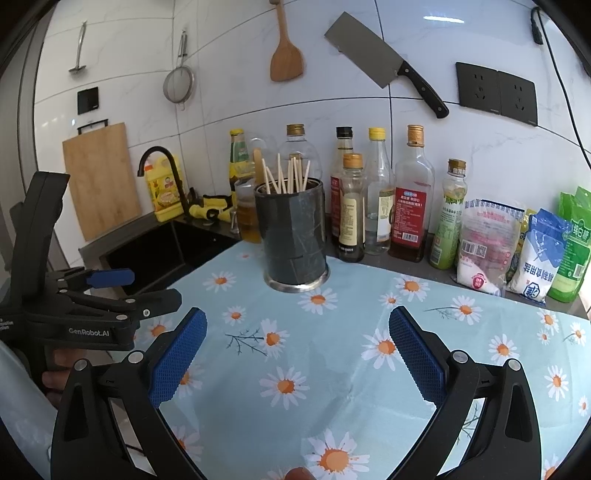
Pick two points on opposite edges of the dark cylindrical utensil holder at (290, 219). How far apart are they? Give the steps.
Actual size ≈ 9.9 cm
Edge pixels: (262, 240), (325, 232)
Size in the image = sqrt((325 - 262)^2 + (240 - 232)^2) = 64 px
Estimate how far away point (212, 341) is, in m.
0.283
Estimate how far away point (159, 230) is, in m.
0.723
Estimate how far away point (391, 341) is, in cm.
25.8
